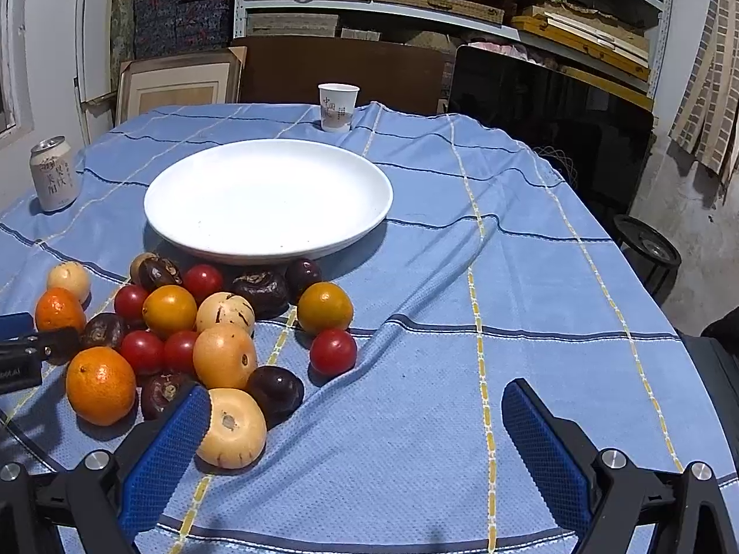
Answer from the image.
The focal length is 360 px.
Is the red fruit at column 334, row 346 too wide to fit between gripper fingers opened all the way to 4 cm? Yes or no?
no
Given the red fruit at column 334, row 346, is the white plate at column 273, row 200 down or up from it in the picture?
up
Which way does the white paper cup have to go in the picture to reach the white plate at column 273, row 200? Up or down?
down
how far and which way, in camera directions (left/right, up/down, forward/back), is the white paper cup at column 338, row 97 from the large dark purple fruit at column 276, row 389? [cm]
right by 0.9 cm; up by 37.7 cm; forward by 38.6 cm
